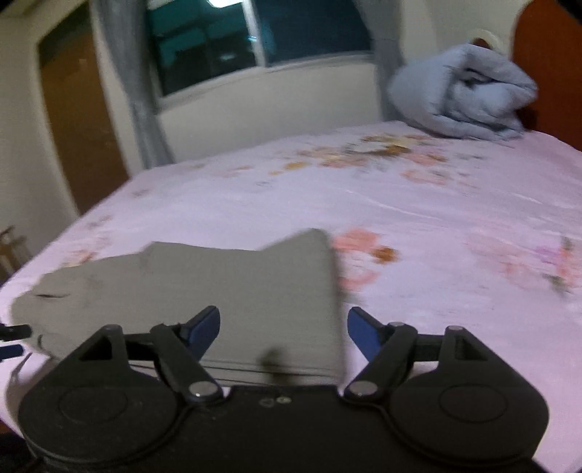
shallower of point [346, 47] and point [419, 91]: point [419, 91]
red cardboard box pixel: not in the image
